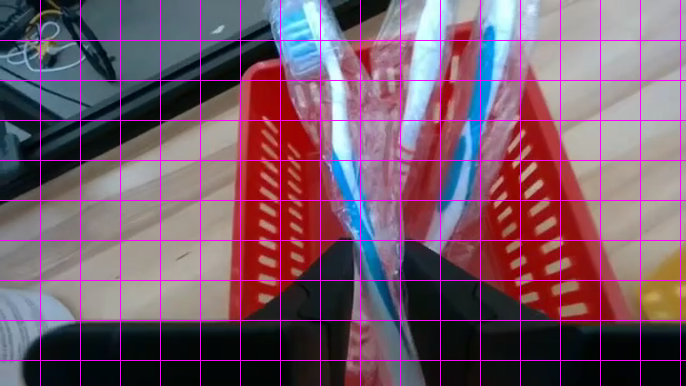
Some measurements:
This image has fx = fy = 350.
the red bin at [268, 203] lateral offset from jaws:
4 cm left
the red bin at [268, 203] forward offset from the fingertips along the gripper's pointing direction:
3 cm
